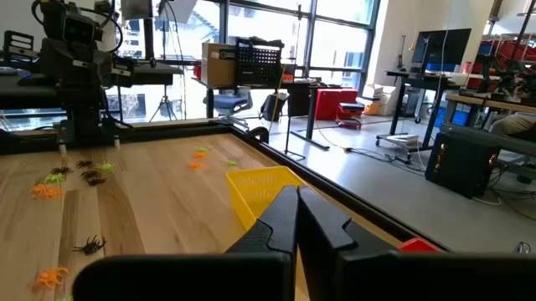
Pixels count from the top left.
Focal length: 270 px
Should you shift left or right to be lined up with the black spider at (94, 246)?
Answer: Looks like left.
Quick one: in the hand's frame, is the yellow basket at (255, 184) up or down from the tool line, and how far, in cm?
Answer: Move the gripper 15.8 centimetres down.
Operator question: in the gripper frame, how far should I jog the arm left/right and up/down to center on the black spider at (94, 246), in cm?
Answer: Move 23.5 centimetres to the left and 17.4 centimetres down.
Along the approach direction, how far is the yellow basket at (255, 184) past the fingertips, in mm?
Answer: Around 313 millimetres forward.
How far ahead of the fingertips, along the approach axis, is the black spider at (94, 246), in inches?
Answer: The black spider at (94, 246): 6.9 inches.
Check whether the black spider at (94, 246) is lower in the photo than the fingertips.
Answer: Yes.
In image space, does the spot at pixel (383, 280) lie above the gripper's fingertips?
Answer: No.
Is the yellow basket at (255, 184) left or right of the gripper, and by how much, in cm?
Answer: Looks like 4.1 centimetres to the left.
